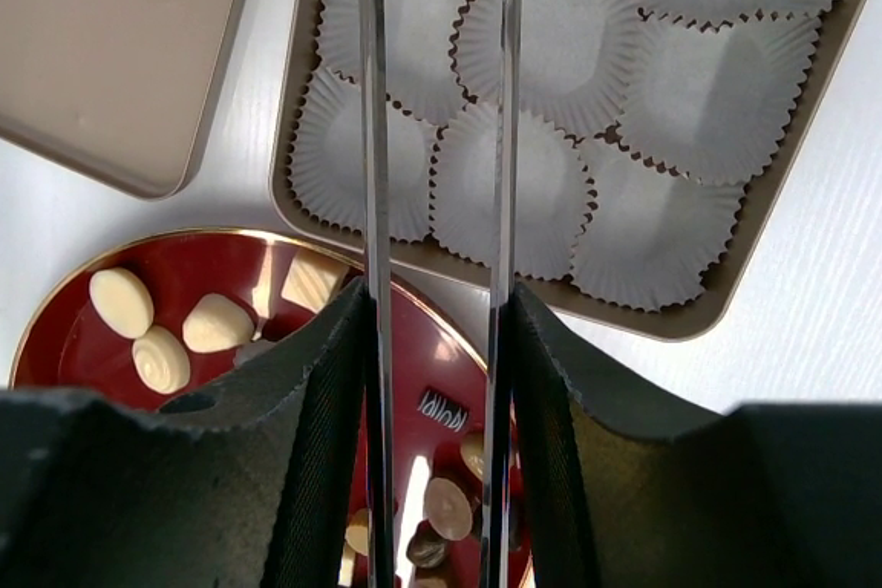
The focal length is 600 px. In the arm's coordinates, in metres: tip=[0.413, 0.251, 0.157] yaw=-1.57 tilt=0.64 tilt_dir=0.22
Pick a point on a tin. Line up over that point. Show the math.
Tin: pixel (305, 37)
Spot straight below the gripper: (487, 190)
Error right in the image ≈ -0.068 m
Error up in the image ≈ 0.065 m
Image right, in the arm's axes = (cos(yaw), sin(yaw)) = (cos(-1.57), sin(-1.57)) = (0.001, -1.000)
Image up, in the arm's axes = (-sin(yaw), cos(yaw)) = (1.000, 0.001)
Move = error right · image right + error up · image up = -0.068 · (0.001, -1.000) + 0.065 · (1.000, 0.001) = (0.065, 0.068) m
Goal = tip + move = (0.413, 0.251) + (0.065, 0.068) = (0.478, 0.319) m
Length of the move = √(0.065² + 0.068²) = 0.094 m
Lined up before moving (within 0.02 m)? 0.094 ≥ 0.02, so no
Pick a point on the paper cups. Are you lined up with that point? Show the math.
Paper cups: pixel (547, 37)
Spot straight below the gripper: (487, 190)
Error right in the image ≈ 0.023 m
Error up in the image ≈ 0.066 m
Image right, in the arm's axes = (cos(yaw), sin(yaw)) = (cos(-1.57), sin(-1.57)) = (0.001, -1.000)
Image up, in the arm's axes = (-sin(yaw), cos(yaw)) = (1.000, 0.001)
Move = error right · image right + error up · image up = 0.023 · (0.001, -1.000) + 0.066 · (1.000, 0.001) = (0.066, -0.023) m
Goal = tip + move = (0.413, 0.251) + (0.066, -0.023) = (0.479, 0.228) m
Length of the move = √(0.066² + (-0.023)²) = 0.070 m
Lined up (within 0.02 m)? 0.070 ≥ 0.02, so no
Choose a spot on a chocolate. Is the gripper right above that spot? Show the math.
Chocolate: pixel (121, 302)
Spot straight below the gripper: (487, 190)
Error right in the image ≈ -0.186 m
Error up in the image ≈ -0.064 m
Image right, in the arm's axes = (cos(yaw), sin(yaw)) = (cos(-1.57), sin(-1.57)) = (0.001, -1.000)
Image up, in the arm's axes = (-sin(yaw), cos(yaw)) = (1.000, 0.001)
Move = error right · image right + error up · image up = -0.186 · (0.001, -1.000) + (-0.064) · (1.000, 0.001) = (-0.064, 0.186) m
Goal = tip + move = (0.413, 0.251) + (-0.064, 0.186) = (0.349, 0.437) m
Length of the move = √((-0.064)² + 0.186²) = 0.197 m
Lined up (within 0.02 m)? 0.197 ≥ 0.02, so no
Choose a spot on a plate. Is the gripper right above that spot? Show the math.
Plate: pixel (55, 351)
Spot straight below the gripper: (487, 190)
Error right in the image ≈ -0.242 m
Error up in the image ≈ -0.103 m
Image right, in the arm's axes = (cos(yaw), sin(yaw)) = (cos(-1.57), sin(-1.57)) = (0.001, -1.000)
Image up, in the arm's axes = (-sin(yaw), cos(yaw)) = (1.000, 0.001)
Move = error right · image right + error up · image up = -0.242 · (0.001, -1.000) + (-0.103) · (1.000, 0.001) = (-0.103, 0.242) m
Goal = tip + move = (0.413, 0.251) + (-0.103, 0.242) = (0.310, 0.493) m
Length of the move = √((-0.103)² + 0.242²) = 0.263 m
Lined up (within 0.02 m)? 0.263 ≥ 0.02, so no
